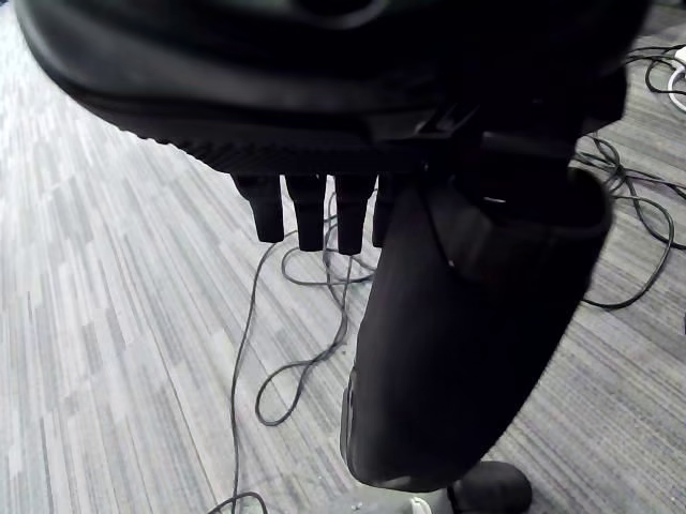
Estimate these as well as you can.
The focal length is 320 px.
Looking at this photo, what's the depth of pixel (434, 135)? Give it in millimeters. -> 51 mm
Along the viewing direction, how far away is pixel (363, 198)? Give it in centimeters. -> 11.2 cm
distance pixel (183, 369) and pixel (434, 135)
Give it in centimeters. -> 81.3 cm
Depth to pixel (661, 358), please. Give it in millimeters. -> 460 mm
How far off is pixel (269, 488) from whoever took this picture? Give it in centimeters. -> 54.2 cm
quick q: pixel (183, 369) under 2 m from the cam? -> yes
